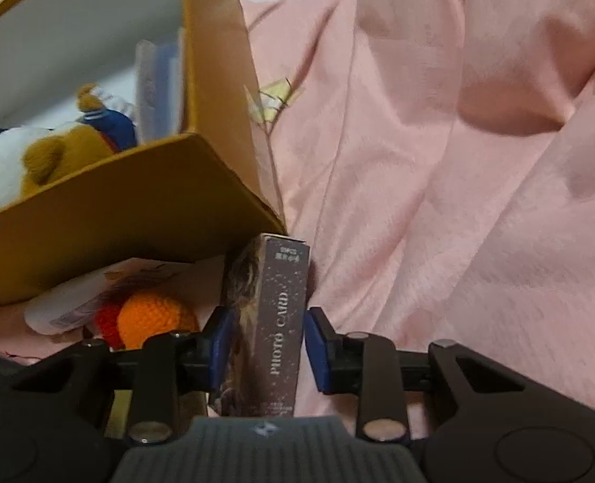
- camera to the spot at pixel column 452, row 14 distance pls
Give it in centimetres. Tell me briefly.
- Somewhere near 16.9 centimetres.
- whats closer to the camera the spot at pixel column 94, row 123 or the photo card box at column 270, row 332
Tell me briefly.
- The photo card box at column 270, row 332, I think.
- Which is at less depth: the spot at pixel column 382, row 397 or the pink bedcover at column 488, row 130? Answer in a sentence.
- That's the spot at pixel column 382, row 397.
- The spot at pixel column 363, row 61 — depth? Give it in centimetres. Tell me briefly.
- About 22.2 centimetres.
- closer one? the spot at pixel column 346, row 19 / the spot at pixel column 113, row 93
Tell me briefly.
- the spot at pixel column 346, row 19
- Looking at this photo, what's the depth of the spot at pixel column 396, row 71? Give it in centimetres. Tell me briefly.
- Approximately 20.2 centimetres.
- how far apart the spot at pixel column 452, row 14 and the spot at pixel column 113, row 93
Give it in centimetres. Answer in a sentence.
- It's about 26.3 centimetres.
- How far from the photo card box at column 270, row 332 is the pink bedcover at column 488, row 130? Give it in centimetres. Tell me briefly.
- roughly 13.6 centimetres
